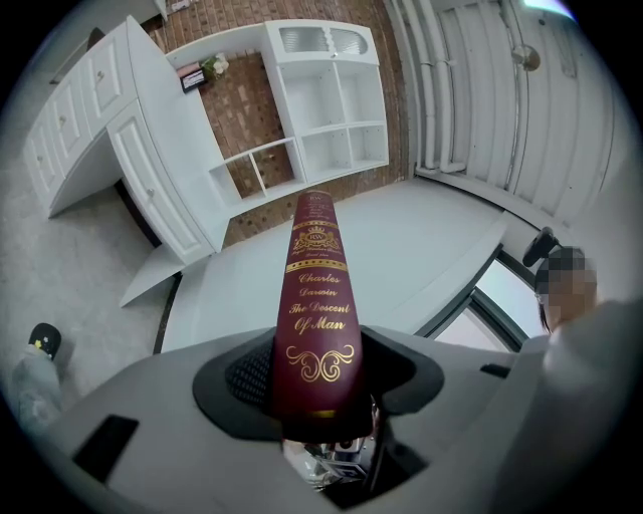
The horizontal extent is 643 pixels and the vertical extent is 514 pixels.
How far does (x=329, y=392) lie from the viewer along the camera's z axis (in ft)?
0.206

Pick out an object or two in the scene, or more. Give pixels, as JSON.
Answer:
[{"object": "brick wall", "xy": [252, 132]}]
